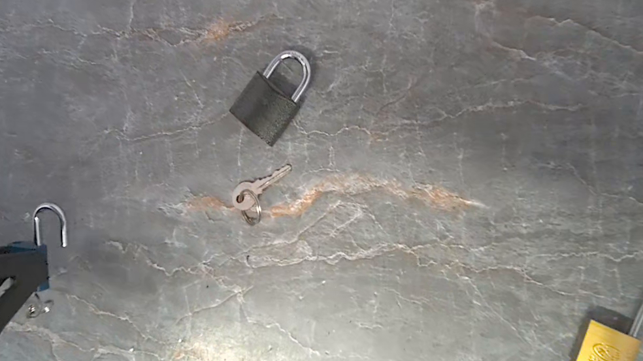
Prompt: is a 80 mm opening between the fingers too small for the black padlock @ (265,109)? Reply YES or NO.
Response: NO.

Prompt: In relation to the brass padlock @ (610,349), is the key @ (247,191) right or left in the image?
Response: Left.

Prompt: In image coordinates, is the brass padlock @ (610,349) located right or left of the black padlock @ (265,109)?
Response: Right.

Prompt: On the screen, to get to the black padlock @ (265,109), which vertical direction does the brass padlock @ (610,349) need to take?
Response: Up.

